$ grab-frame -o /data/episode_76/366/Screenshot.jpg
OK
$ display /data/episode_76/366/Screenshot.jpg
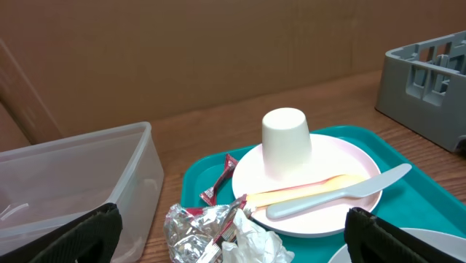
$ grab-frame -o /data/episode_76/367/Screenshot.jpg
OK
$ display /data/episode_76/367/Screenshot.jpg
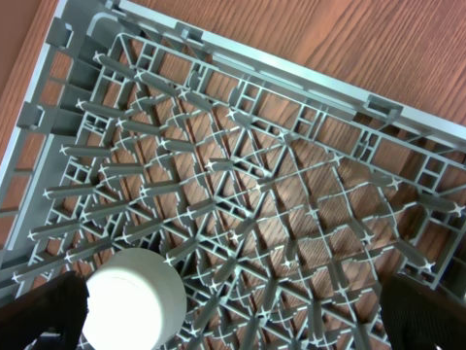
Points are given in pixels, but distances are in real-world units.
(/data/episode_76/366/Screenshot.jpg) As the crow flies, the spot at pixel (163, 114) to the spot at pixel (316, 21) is 0.429 m.
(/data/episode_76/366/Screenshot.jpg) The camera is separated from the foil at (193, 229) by 0.260 m.
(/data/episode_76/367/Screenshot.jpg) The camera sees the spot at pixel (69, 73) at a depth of 0.374 m.
